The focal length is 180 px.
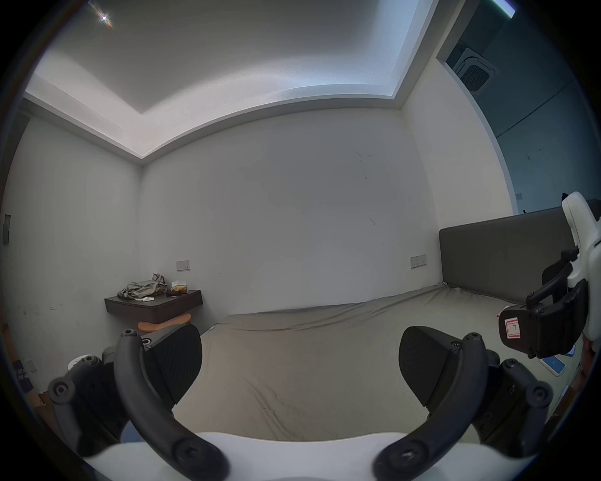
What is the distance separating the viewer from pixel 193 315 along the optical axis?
1486 mm

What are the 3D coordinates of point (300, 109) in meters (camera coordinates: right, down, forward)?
(-0.006, -1.301, 1.438)

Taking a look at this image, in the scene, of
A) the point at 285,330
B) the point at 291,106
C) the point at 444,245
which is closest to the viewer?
the point at 285,330

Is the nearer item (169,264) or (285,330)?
(285,330)

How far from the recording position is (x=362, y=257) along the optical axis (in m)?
1.385

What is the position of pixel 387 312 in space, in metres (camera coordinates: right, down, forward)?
(0.584, 0.479, 1.042)

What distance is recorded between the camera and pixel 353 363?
0.608 m

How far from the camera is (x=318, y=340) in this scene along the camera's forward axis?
0.866 m

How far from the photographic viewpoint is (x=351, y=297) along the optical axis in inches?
54.21

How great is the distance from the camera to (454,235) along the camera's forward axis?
1071 millimetres

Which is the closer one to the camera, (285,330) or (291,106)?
(285,330)

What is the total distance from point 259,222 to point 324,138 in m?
0.973

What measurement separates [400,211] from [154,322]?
212.0 centimetres

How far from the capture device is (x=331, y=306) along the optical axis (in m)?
1.355

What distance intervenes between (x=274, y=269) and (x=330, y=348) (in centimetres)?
81.6

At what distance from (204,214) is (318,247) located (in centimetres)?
108.4

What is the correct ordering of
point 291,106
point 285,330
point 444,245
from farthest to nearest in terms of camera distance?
point 291,106 > point 444,245 > point 285,330

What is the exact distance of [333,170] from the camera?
1432 mm

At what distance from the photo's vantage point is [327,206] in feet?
4.671

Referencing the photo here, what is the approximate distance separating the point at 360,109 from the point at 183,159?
196.0 cm

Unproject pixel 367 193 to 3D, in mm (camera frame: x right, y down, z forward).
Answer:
(560, -400, 1404)

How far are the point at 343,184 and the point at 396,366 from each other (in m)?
1.326
